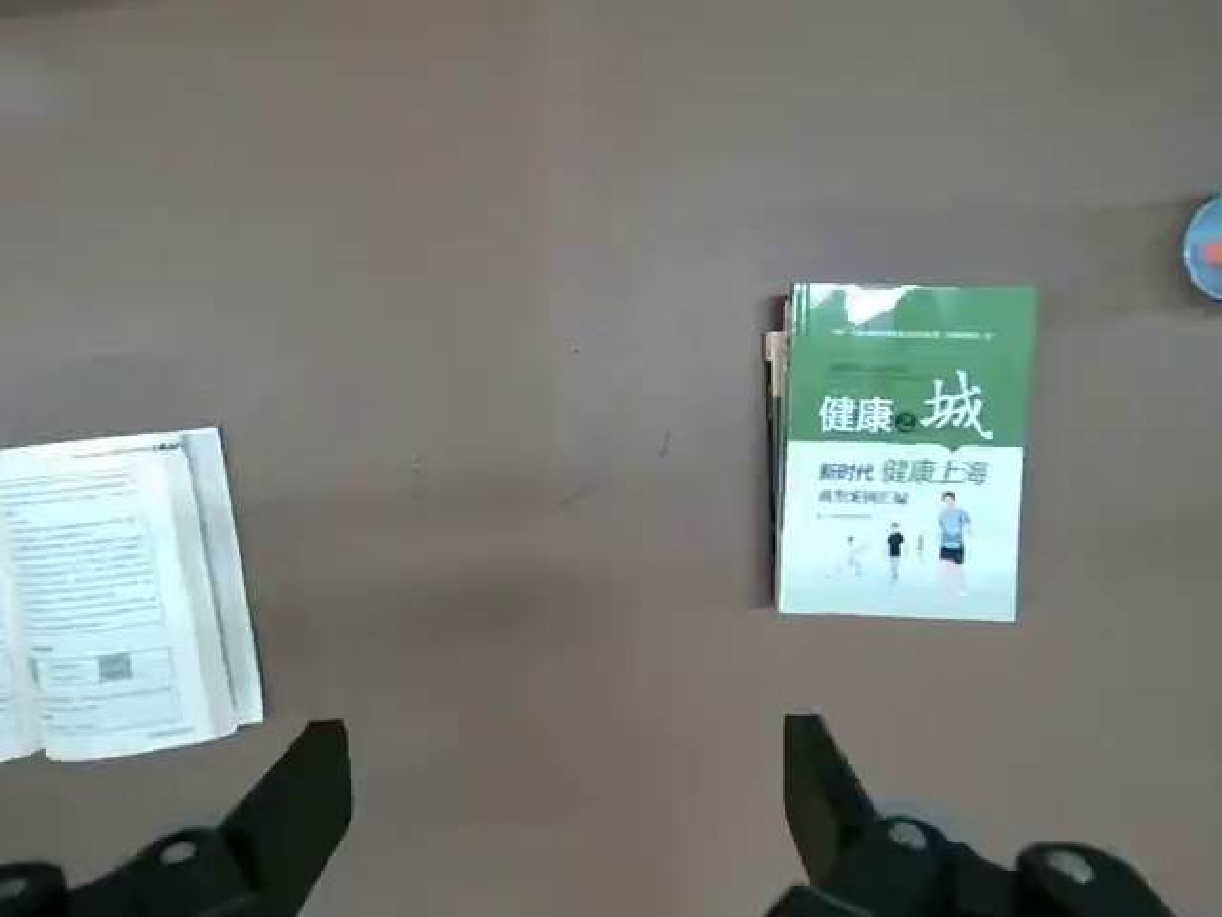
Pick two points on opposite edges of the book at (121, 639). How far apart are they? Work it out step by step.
Real size: about 24.1 cm
Edge pixels: (100, 440), (134, 754)
Size in the image = sqrt((134 - 100)^2 + (754 - 440)^2) = 316 px
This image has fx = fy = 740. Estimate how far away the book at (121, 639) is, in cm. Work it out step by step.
Distance from the camera = focal length * real size / size in the image = 740 * 24.1 / 316 = 56.4 cm
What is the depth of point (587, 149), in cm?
55.0
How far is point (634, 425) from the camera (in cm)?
57.0
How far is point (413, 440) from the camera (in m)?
0.572
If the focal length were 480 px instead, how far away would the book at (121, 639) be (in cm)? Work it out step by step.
Distance from the camera = focal length * real size / size in the image = 480 * 24.1 / 316 = 36.6 cm
